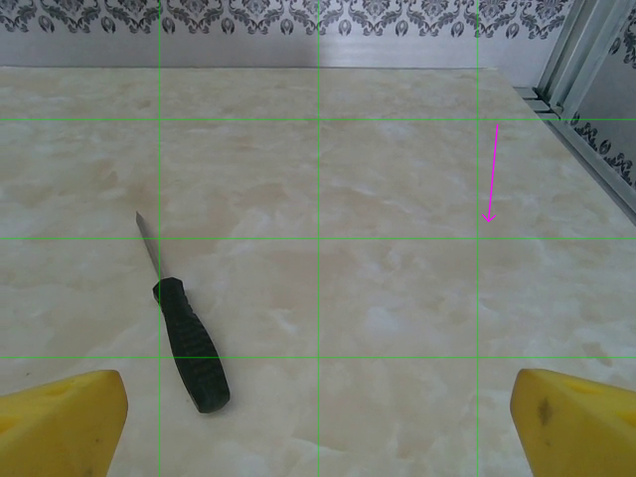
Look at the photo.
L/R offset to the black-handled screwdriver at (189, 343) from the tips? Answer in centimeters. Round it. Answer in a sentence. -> The lateral shift required before the jaws line up with the black-handled screwdriver at (189, 343) is 6 centimetres left.
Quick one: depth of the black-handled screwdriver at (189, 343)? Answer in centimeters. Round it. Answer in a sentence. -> The camera depth at the black-handled screwdriver at (189, 343) is 18 centimetres.
